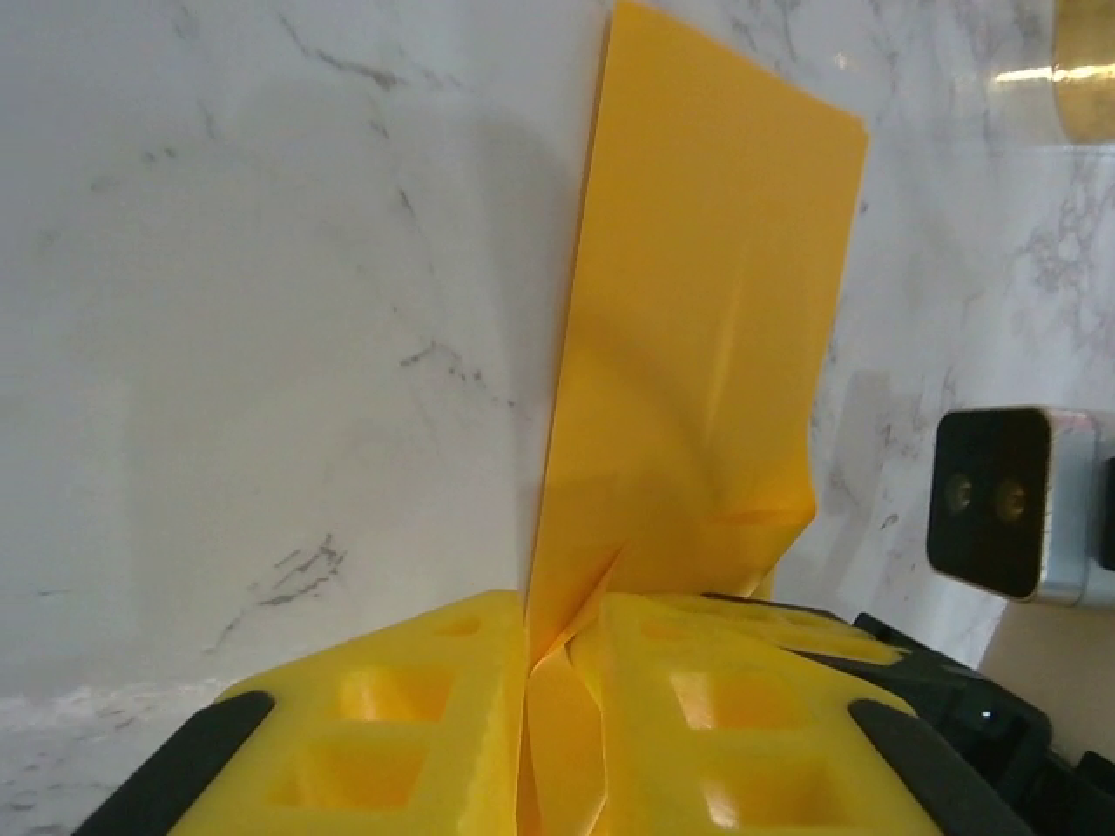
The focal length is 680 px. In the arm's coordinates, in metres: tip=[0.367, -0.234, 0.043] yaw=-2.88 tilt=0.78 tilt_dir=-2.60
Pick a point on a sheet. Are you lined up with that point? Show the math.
Sheet: pixel (715, 331)
Spot straight below the gripper: (438, 544)
Offset right in the image ≈ 0.072 m
Offset up in the image ≈ 0.027 m
Image right, in the arm's axes = (cos(yaw), sin(yaw)) = (cos(-2.88), sin(-2.88)) = (-0.966, -0.259)
Image up, in the arm's axes = (-sin(yaw), cos(yaw)) = (0.259, -0.966)
Move = offset right × image right + offset up × image up = 0.072 × (-0.966, -0.259) + 0.027 × (0.259, -0.966) = (-0.063, -0.045) m
Target = tip + move = (0.367, -0.234) + (-0.063, -0.045) = (0.304, -0.279) m
Length of the move = √((-0.063)² + (-0.045)²) = 0.077 m
Lined up (within 0.02 m)? 0.077 ≥ 0.02, so no
